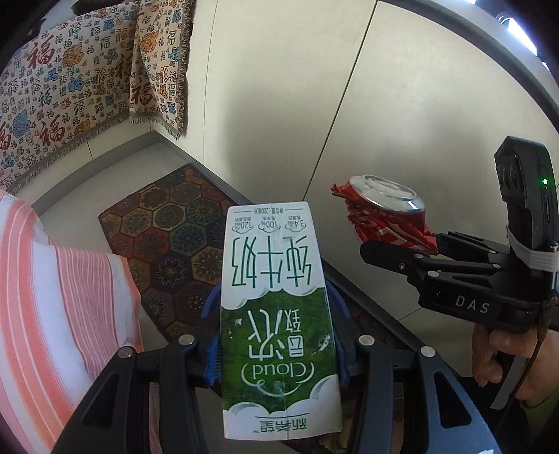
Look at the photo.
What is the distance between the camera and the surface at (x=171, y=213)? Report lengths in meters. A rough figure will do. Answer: 0.69 meters
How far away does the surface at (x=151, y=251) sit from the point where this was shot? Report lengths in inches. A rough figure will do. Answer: 23 inches
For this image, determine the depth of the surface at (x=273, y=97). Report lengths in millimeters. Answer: 409 millimeters
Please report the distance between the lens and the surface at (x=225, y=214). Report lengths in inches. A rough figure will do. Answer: 29 inches
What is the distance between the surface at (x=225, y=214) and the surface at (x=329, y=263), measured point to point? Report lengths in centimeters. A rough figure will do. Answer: 39 centimeters
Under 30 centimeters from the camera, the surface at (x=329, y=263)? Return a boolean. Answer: false
